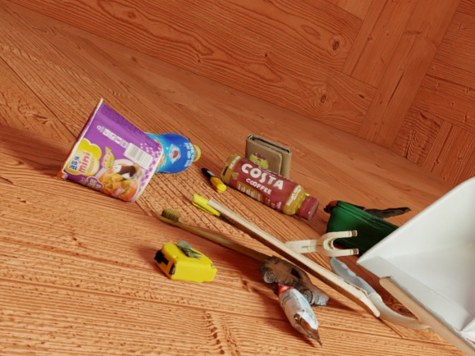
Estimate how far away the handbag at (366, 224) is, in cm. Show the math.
Endpoints: (327, 205), (388, 235)
True span ≈ 11.6 cm
Apparent span = √((388 - 327)² + (235 - 205)²) = 68 px
Focal length ≈ 750 px
Depth = focal length × true span / apparent span = 750 × 11.6 / 68 = 127.9 cm
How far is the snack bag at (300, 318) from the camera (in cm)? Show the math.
Endpoints: (290, 286), (320, 345)
True span ≈ 7.0 cm
Apparent span = √((320 - 290)² + (345 - 286)²) = 66 px
Depth = focal length × true span / apparent span = 750 × 7.0 / 66 = 79.5 cm
